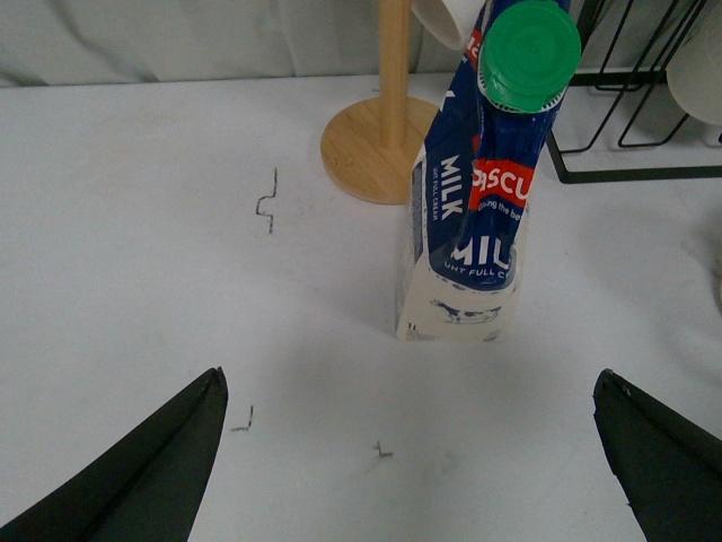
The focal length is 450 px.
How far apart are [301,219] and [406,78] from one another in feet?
0.44

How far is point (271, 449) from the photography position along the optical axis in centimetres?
27.4

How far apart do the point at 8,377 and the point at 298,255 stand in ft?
0.71

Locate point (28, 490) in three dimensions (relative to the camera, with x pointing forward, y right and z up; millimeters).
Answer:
(266, -198, -126)

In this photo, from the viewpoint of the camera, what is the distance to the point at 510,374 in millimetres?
294

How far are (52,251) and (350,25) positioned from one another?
31.7 cm

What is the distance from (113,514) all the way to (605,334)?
0.32m

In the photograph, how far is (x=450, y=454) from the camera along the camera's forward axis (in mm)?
270

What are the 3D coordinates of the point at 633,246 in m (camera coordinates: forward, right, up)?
(0.343, 0.209, 0.024)

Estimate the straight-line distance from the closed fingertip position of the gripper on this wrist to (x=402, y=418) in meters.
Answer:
0.19

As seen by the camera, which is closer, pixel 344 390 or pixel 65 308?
pixel 344 390

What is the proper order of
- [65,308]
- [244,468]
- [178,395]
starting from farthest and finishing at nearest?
[65,308], [244,468], [178,395]

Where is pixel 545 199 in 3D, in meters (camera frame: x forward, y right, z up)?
(0.371, 0.152, 0.065)

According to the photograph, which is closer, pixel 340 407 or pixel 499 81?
pixel 499 81

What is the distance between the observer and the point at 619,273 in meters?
0.33

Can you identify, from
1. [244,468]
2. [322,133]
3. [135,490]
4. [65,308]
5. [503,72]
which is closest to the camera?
[135,490]

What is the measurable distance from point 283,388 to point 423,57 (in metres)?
0.34

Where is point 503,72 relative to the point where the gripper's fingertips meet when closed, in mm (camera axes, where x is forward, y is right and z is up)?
(39, 36, 86)

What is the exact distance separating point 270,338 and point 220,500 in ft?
0.34

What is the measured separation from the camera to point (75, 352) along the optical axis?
314 mm

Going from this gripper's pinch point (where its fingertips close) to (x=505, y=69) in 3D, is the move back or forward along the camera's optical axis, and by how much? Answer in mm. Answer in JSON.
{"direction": "forward", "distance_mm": 39}

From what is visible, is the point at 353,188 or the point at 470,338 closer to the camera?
the point at 470,338

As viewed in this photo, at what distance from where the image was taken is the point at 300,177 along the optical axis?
1.289ft

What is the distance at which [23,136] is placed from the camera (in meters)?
0.44

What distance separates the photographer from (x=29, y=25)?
395 mm

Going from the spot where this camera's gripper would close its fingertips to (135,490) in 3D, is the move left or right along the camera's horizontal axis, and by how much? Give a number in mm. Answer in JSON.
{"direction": "left", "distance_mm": 43}

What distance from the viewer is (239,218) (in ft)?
1.22
